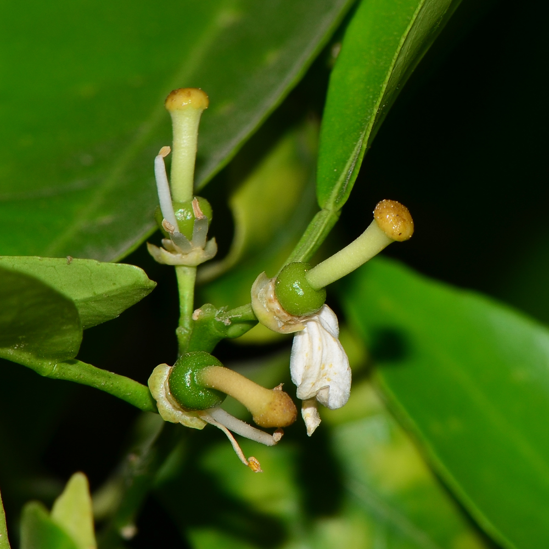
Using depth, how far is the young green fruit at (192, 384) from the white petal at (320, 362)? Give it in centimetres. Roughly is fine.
1
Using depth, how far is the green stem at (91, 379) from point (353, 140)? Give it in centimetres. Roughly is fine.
3
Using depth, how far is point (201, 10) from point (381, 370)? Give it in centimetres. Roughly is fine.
4
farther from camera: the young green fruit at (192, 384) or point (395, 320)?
point (395, 320)
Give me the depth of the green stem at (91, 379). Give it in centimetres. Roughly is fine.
8
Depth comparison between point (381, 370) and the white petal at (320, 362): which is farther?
point (381, 370)
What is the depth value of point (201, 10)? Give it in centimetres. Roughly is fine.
11
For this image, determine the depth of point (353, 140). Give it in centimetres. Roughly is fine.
8
